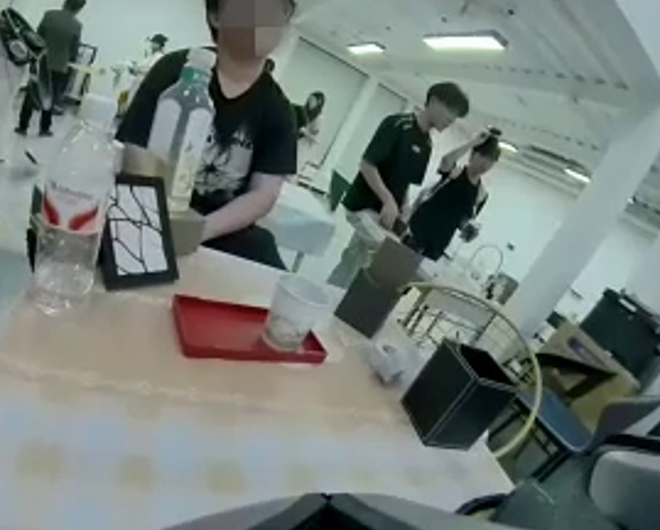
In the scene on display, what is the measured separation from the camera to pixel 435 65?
4661 mm

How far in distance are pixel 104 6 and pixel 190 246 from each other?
5260mm

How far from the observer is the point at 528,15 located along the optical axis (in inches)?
99.64

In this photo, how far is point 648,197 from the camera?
3849 mm

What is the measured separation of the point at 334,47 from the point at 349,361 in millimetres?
5576

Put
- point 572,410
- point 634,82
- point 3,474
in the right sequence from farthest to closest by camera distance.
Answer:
1. point 634,82
2. point 572,410
3. point 3,474

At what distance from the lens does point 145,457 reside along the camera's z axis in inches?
9.68

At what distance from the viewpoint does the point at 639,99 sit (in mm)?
2346

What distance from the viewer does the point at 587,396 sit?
1.688 metres

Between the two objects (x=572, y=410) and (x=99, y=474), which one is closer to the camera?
(x=99, y=474)

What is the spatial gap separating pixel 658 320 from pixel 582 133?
317.0 centimetres

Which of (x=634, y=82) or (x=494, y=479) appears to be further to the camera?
(x=634, y=82)

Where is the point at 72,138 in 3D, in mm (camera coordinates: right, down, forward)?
(-221, -116, 280)

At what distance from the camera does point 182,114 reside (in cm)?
48.6

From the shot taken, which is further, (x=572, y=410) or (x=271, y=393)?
(x=572, y=410)

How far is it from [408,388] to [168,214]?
417 mm

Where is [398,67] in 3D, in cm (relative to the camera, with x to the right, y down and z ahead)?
(96.3, -280.9, 499.3)

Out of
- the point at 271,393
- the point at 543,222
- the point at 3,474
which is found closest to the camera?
the point at 3,474

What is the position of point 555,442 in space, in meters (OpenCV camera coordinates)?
(0.816, 0.614, 1.109)

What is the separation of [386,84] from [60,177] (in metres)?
5.662

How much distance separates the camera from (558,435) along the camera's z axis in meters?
1.114

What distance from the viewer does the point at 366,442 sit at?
37.9 cm

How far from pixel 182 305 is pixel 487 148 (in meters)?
2.396
